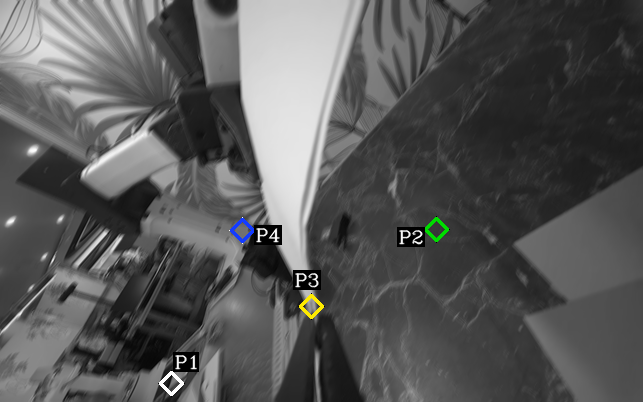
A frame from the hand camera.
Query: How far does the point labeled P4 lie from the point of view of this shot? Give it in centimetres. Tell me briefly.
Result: Estimated at 47.7 centimetres.
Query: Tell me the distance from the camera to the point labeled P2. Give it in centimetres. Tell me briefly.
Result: Roughly 34.2 centimetres from the viewpoint.
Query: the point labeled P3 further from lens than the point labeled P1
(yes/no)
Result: No.
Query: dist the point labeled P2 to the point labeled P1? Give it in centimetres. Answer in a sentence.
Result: The distance is about 96.7 centimetres.
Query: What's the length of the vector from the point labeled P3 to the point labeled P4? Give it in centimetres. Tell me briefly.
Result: Estimated: 42.4 centimetres.
